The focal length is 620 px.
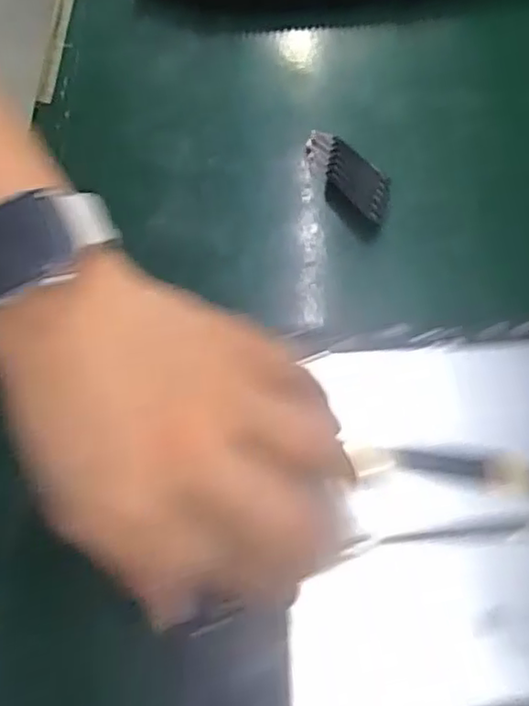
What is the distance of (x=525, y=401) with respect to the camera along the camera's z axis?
0.299 metres

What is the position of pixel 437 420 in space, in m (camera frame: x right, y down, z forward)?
(0.080, 0.025, 0.301)

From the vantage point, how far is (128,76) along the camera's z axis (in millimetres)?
359

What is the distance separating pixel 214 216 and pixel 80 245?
0.335 ft

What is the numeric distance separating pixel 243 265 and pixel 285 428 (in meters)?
0.117

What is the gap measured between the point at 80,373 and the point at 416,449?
0.149 m

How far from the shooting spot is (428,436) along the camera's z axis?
30.0 cm

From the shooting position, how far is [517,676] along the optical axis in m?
0.285

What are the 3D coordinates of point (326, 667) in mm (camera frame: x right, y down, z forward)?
(27, 113, 292)

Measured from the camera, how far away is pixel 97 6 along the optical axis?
360 mm

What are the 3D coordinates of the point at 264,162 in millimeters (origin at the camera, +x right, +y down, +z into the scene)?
(0, -113, 352)

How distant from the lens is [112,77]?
36.0cm

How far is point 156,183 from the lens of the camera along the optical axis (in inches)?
13.92

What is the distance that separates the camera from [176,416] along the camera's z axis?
24.5cm

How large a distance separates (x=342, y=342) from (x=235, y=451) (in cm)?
8.9

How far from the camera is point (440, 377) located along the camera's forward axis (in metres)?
0.304

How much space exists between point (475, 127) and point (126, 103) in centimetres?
21.4
